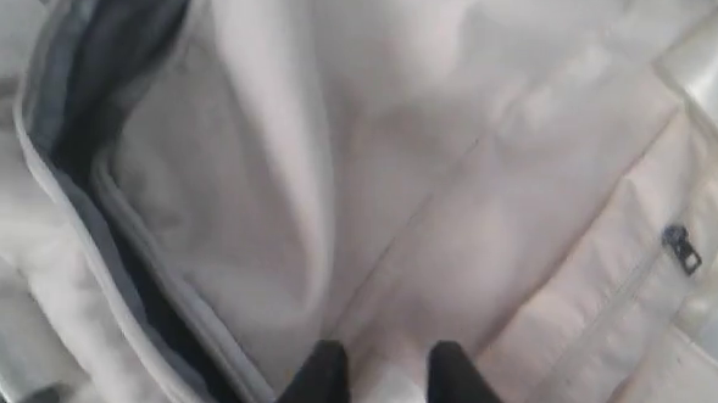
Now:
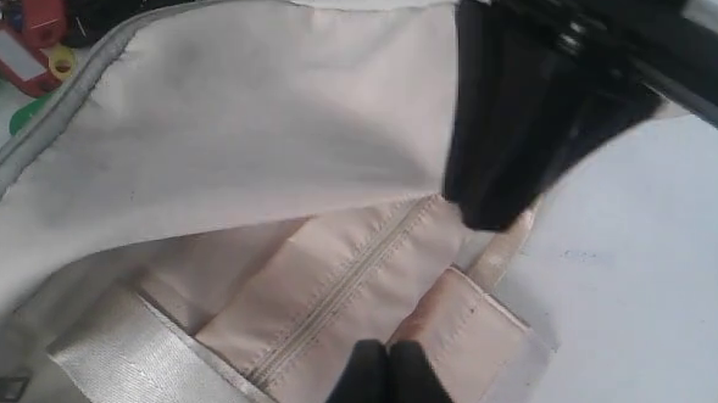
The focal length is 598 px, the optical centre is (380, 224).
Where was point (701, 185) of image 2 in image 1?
out of view
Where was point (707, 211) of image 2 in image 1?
out of view
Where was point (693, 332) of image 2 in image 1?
out of view
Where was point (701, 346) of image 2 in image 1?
out of view
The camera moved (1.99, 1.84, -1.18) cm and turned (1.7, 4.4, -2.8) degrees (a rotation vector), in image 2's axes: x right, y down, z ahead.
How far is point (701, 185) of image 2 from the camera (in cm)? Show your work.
Match in image 1: out of view, so can't triangulate
Depth by eye ≈ 43.3 cm
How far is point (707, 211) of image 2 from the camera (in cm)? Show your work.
Match in image 1: out of view, so can't triangulate
Depth by eye ≈ 42.6 cm
